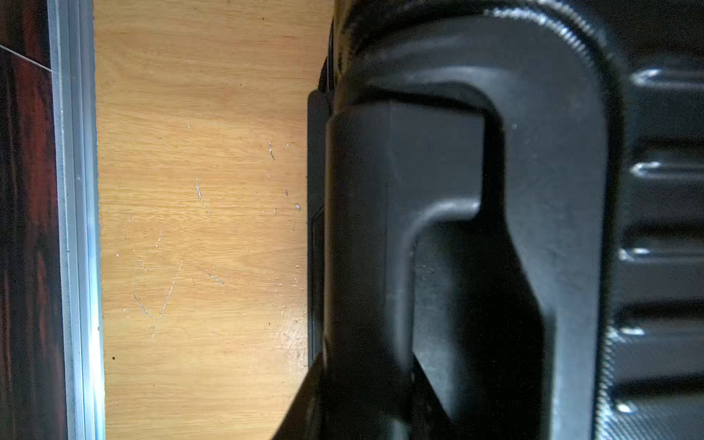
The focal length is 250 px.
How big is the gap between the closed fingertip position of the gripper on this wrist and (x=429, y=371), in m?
0.035

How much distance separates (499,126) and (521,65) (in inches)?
0.58

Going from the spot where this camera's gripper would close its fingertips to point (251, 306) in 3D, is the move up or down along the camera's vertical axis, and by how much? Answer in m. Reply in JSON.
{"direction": "down", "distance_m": 0.038}

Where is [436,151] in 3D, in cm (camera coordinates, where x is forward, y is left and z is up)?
(6.3, -2.1, 1.6)

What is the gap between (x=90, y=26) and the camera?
243 mm

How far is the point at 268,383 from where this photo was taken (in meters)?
0.272

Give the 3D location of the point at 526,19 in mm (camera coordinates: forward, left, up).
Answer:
(62, -43, 47)

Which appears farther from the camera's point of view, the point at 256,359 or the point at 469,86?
the point at 256,359

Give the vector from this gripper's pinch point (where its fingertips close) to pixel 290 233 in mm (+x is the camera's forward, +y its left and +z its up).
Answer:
(171, 70, 37)

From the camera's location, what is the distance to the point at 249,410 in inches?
10.72

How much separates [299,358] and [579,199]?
0.284 metres

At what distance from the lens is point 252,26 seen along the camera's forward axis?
0.253 meters

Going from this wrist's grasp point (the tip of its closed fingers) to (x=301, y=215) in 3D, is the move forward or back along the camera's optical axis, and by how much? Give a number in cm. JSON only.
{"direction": "forward", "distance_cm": 17.1}

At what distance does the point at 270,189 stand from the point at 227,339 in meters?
0.159

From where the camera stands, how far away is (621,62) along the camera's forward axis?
6.9cm

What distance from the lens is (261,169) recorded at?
0.260 meters

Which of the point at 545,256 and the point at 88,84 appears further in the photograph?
the point at 88,84

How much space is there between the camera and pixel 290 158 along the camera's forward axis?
26.2cm

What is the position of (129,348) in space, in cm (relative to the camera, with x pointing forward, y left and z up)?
(25.9, 23.8, -12.8)

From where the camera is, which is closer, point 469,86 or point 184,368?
point 469,86

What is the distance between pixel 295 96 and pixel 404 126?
0.234 m

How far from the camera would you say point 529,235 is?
0.067m

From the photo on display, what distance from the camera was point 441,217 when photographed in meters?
0.066

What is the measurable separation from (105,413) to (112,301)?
0.114m

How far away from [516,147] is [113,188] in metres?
0.343
